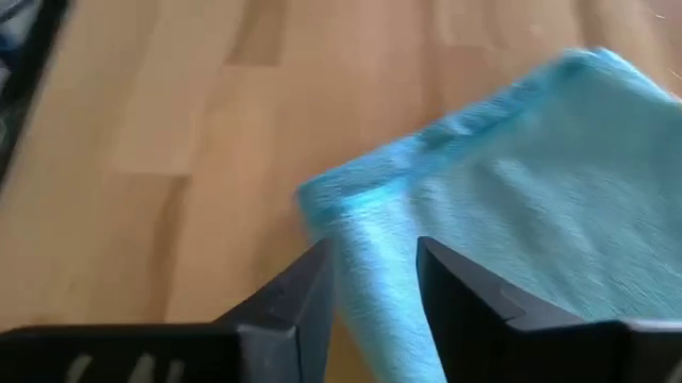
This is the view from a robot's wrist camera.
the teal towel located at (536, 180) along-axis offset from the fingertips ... 0.074 metres
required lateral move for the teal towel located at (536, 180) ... Right
